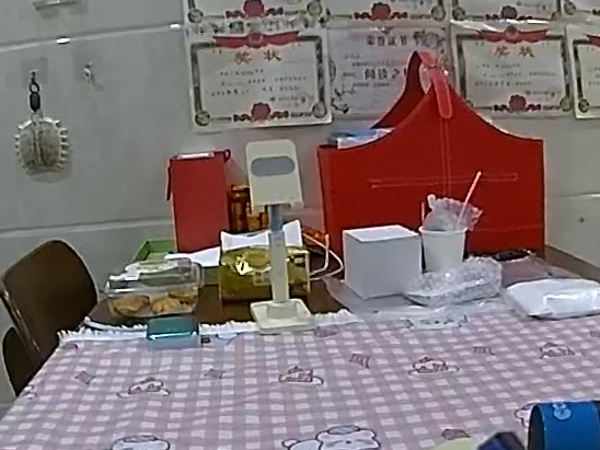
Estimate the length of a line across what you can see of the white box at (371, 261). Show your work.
Real size ≈ 11.6 cm
Endpoints: (344, 264), (420, 258)
Apparent size = √((420 - 344)² + (264 - 258)²) = 76 px
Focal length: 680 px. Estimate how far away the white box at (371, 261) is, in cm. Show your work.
Depth = focal length × real size / apparent size = 680 × 11.6 / 76 = 103.8 cm
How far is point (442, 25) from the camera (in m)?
1.300
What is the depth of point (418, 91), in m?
1.269
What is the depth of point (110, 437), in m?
0.598
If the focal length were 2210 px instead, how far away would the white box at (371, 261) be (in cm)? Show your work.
Depth = focal length × real size / apparent size = 2210 × 11.6 / 76 = 337.3 cm
